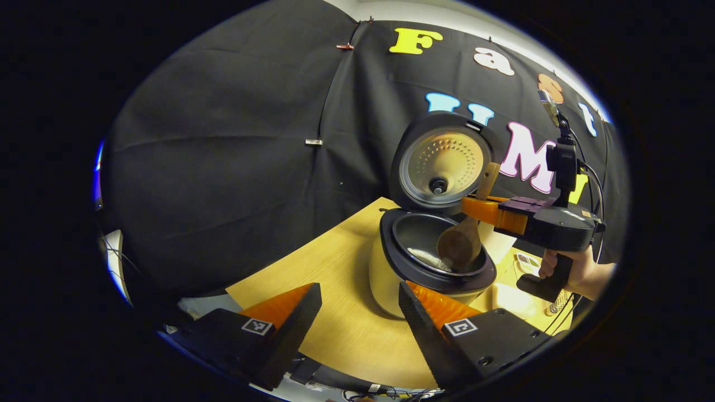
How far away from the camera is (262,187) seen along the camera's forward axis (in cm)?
69.5

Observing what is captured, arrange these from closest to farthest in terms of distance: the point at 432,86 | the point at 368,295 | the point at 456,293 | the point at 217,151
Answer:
the point at 456,293 < the point at 368,295 < the point at 217,151 < the point at 432,86

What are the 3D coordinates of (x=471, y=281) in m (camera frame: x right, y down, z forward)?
(0.180, 0.139, 0.223)

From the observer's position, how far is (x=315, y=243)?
0.460 m

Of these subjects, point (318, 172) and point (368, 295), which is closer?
point (368, 295)

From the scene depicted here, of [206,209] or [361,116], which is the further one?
[361,116]

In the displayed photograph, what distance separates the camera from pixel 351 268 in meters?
0.398

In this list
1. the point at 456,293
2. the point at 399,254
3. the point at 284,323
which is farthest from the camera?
the point at 399,254

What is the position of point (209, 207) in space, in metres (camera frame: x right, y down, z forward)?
(-0.572, 0.012, 0.498)

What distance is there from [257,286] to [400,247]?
0.292 m

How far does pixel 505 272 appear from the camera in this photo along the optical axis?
44.6 cm

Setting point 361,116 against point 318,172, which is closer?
point 361,116

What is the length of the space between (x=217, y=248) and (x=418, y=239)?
77.8cm

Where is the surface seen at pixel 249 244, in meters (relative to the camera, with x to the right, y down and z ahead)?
(-0.531, 0.216, 0.720)

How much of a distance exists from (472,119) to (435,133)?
0.082 meters

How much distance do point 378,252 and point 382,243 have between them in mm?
24

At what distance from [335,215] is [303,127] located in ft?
1.875

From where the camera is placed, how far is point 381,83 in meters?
0.713

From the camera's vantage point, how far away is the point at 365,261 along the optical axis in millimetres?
434

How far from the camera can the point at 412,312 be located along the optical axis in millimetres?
101

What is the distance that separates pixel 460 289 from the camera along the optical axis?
0.675 feet

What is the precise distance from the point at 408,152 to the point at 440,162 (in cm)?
7.8

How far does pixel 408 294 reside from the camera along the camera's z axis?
11.9 centimetres
